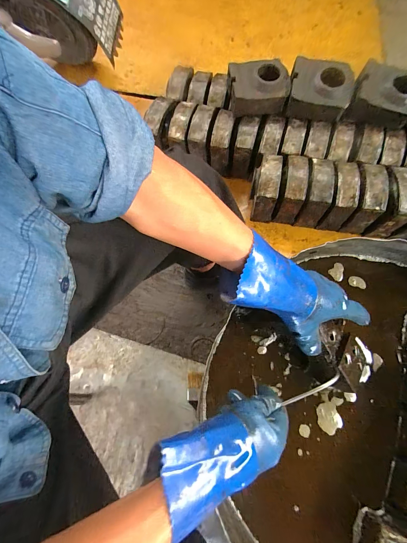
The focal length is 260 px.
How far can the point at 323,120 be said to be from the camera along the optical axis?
2.690 ft

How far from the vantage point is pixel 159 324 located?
2.698 ft

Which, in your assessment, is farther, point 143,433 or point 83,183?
point 143,433

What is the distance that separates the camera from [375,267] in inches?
20.46

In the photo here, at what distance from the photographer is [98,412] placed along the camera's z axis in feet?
2.503

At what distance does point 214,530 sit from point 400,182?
103.9 cm

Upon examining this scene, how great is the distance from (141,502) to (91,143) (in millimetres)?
343

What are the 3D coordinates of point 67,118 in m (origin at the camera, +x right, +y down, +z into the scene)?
(-0.105, -0.118, 0.198)

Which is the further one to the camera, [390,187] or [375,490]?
[390,187]

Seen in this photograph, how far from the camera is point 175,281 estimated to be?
34.25 inches

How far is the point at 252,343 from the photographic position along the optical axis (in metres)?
0.486

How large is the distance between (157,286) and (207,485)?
0.645 m

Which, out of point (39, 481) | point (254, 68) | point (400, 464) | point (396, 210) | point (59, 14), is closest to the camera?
point (39, 481)

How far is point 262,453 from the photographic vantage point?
0.297m

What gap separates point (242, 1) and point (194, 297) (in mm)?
1440

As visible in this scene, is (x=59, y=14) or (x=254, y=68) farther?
(x=59, y=14)

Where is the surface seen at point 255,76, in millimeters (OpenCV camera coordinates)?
(165, -619, 810)

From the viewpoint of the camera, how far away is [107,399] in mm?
771

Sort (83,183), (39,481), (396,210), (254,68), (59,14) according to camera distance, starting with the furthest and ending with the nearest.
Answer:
(59,14) → (254,68) → (396,210) → (39,481) → (83,183)

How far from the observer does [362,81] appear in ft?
2.552

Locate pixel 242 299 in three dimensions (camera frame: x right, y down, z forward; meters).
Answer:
(0.047, 0.033, 0.305)

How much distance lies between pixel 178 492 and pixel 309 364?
1.036 ft

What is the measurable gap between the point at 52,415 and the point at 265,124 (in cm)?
93.7
